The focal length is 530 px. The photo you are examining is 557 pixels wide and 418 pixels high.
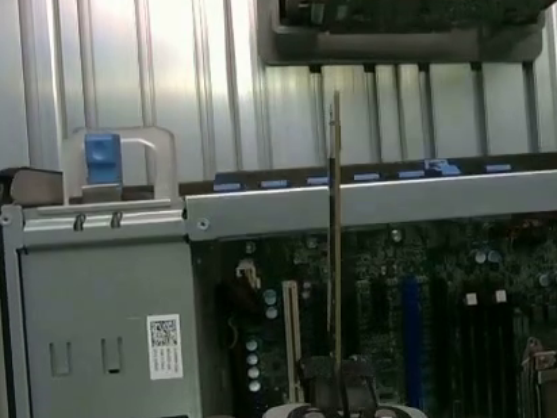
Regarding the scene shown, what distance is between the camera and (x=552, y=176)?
21.5 centimetres

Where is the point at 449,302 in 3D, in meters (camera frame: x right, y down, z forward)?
(0.119, 0.065, 0.366)

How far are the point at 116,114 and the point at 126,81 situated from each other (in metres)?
0.02

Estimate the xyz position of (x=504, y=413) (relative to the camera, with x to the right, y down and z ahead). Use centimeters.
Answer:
(16.0, 14.4, 36.7)

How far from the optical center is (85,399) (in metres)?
0.22

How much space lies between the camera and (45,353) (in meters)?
0.22

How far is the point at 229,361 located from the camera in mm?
349

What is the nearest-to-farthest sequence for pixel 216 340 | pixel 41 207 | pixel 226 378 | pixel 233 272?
pixel 41 207, pixel 216 340, pixel 226 378, pixel 233 272

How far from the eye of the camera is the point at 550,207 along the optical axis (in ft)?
0.71

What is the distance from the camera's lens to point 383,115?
0.38 m

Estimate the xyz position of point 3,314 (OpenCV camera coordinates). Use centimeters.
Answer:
(-10.7, 4.1, 21.4)

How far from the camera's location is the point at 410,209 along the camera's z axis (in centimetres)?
21.4

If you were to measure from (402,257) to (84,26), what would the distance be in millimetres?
273

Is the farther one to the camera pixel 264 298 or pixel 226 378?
pixel 264 298

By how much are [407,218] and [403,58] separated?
0.20 meters

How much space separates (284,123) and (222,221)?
7.17 inches

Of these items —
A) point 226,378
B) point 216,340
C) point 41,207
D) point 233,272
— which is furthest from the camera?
point 233,272

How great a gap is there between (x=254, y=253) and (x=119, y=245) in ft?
0.52

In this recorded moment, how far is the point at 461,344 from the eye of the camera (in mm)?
367

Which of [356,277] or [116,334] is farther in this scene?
[356,277]

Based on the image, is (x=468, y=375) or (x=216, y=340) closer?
(x=216, y=340)

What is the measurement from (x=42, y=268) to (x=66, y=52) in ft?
0.70

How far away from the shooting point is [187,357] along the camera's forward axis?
21.8cm
